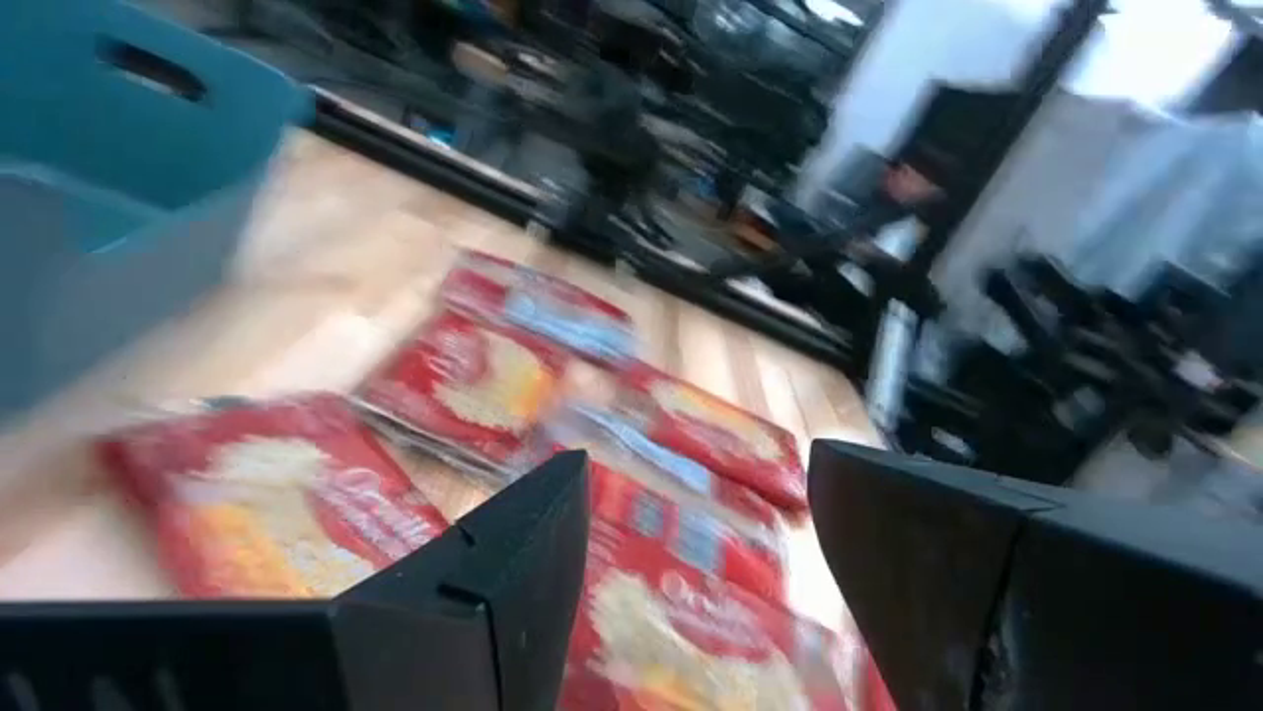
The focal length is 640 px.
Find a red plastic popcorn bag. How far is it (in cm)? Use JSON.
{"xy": [462, 388], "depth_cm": 40.7}
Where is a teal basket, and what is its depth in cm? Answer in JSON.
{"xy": [147, 115], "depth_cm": 40.0}
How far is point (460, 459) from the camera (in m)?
0.357
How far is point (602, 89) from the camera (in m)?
0.561
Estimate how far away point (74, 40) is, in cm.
38.1
